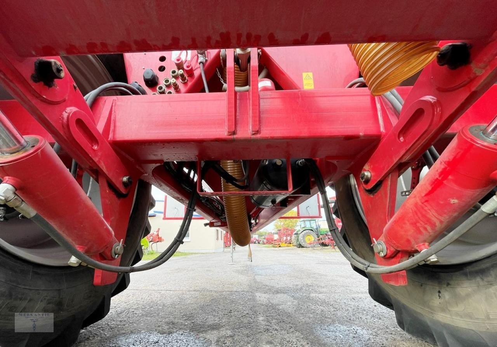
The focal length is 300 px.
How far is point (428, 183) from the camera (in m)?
0.765
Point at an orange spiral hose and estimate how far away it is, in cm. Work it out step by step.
Position in the image: (391, 62)
Opposite edges: (359, 69), (438, 51)
Span in pixels = √((438 - 359)² + (69 - 51)²) = 81 px
Physical span ≈ 20.9 cm
Distance = focal length × physical span / span in pixels = 300 × 20.9 / 81 = 77.4 cm
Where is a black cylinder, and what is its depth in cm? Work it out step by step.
Position in the image: (276, 180)
Opposite edges: (250, 197), (306, 165)
Span in pixels = √((306 - 250)² + (197 - 165)²) = 64 px
Physical span ≈ 31.4 cm
Distance = focal length × physical span / span in pixels = 300 × 31.4 / 64 = 147.2 cm
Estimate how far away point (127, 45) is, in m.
0.647
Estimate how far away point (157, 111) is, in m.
1.020
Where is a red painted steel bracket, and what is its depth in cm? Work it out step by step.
Position in the image: (380, 218)
Opposite edges: (382, 181), (393, 284)
Span in pixels = √((393 - 382)² + (284 - 181)²) = 104 px
Physical span ≈ 34.8 cm
Distance = focal length × physical span / span in pixels = 300 × 34.8 / 104 = 100.4 cm
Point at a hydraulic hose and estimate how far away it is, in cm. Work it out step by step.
Position in the image: (122, 269)
Opposite edges: (49, 236), (182, 240)
Span in pixels = √((182 - 49)² + (240 - 236)²) = 133 px
Physical span ≈ 43.1 cm
Distance = focal length × physical span / span in pixels = 300 × 43.1 / 133 = 97.2 cm
